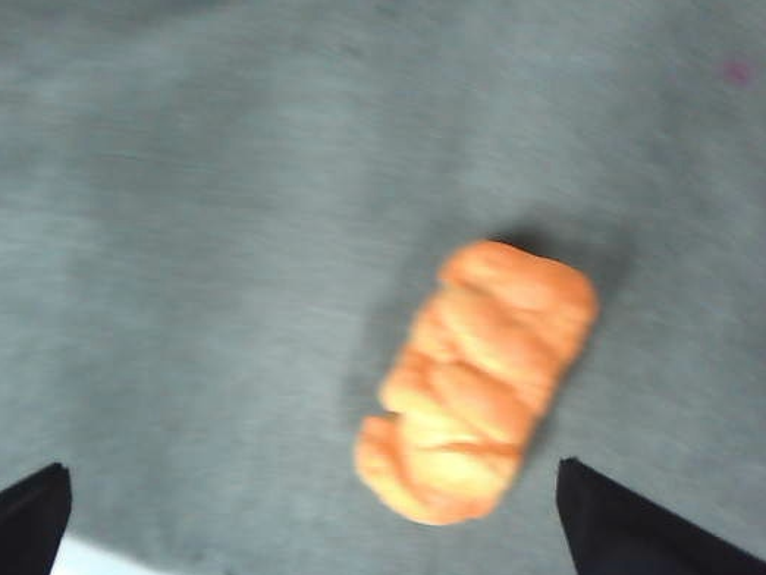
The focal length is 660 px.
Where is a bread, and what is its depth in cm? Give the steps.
Pixel: (477, 382)
Edge pixels: (404, 517), (537, 257)
Apparent span = √((537 − 404)² + (517 − 257)²) = 292 px
True span ≈ 10.5 cm
Depth = focal length × true span ÷ apparent span = 660 × 10.5 ÷ 292 = 23.7 cm
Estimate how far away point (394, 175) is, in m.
0.291
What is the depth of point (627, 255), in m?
0.254
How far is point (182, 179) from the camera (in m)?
0.333
